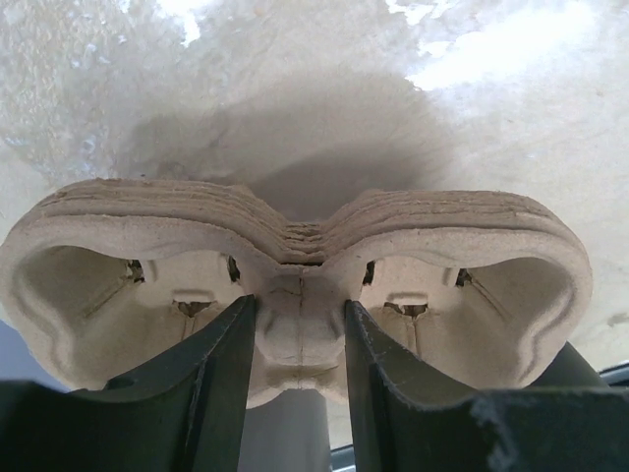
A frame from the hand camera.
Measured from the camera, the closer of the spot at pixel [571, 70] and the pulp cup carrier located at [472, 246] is the pulp cup carrier located at [472, 246].
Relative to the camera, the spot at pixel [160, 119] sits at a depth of 19 centimeters.
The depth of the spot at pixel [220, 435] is 9 centimeters.
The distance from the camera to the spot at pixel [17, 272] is 13 centimeters.
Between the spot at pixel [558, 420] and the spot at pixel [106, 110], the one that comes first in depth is the spot at pixel [558, 420].
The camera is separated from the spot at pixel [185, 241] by 13 centimeters.
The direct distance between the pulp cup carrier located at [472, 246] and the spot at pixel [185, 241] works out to 10 centimeters.
